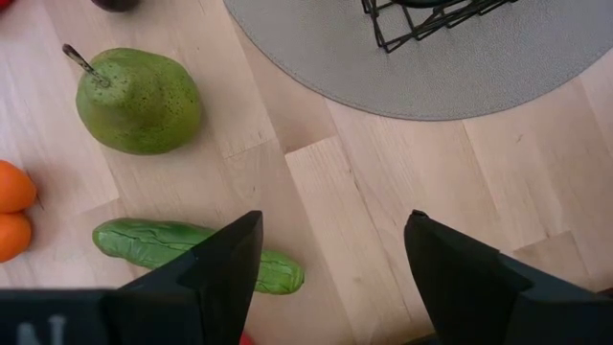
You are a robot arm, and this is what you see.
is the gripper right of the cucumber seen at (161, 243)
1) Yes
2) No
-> 1
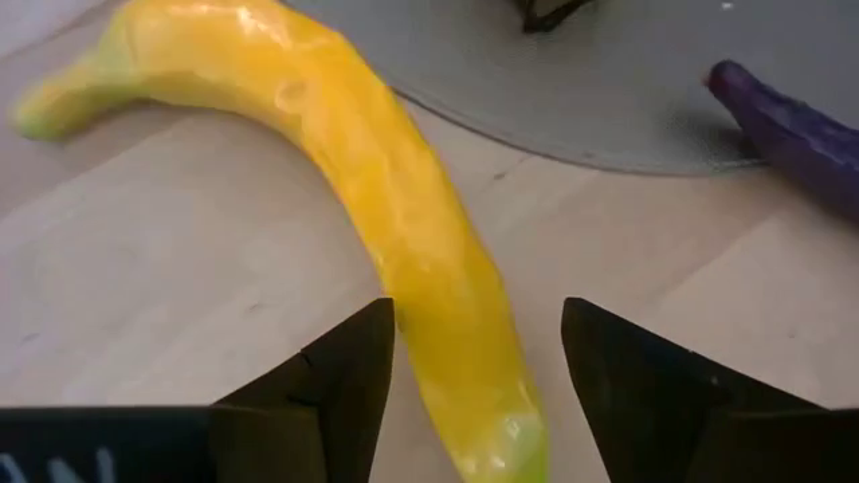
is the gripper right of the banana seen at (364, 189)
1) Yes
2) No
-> 1
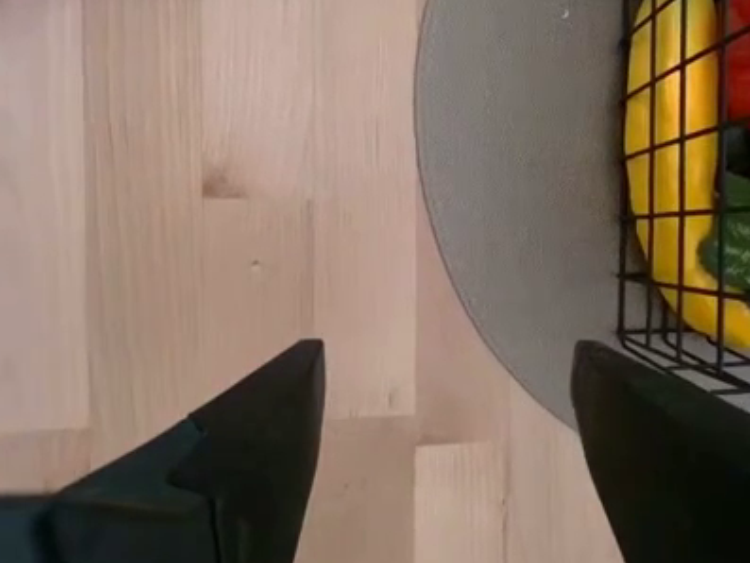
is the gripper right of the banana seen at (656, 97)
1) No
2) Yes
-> 1
